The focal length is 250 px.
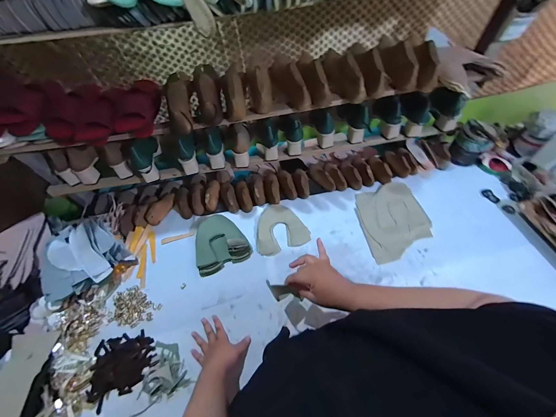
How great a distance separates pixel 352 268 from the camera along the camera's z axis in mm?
752

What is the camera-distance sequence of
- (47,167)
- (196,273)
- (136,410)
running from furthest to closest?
(47,167) > (196,273) > (136,410)

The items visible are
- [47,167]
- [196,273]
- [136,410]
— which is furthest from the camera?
[47,167]

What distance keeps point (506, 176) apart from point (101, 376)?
1.411m

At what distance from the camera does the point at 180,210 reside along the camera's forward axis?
892mm

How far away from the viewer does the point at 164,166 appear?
1265 mm

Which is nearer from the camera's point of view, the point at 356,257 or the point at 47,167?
the point at 356,257

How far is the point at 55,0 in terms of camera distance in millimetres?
451

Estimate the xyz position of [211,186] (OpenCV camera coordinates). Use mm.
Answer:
(-251, -83, 929)

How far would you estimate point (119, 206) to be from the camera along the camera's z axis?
3.061ft

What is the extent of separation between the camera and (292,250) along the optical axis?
0.810 meters

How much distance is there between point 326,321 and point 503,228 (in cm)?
64.9

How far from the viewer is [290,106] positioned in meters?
0.721

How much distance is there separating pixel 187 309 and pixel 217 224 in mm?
271

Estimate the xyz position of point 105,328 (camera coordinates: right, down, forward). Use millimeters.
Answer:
(-496, 344, 714)

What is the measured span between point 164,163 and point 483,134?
4.412 ft

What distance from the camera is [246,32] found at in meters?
0.849

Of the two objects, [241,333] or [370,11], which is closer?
[241,333]

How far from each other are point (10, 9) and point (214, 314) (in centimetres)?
77.8

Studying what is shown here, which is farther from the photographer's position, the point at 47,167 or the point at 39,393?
the point at 47,167

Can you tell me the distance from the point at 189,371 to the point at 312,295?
1.381 ft

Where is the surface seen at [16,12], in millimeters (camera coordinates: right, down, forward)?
(-483, -362, 459)

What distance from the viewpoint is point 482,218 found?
819 mm
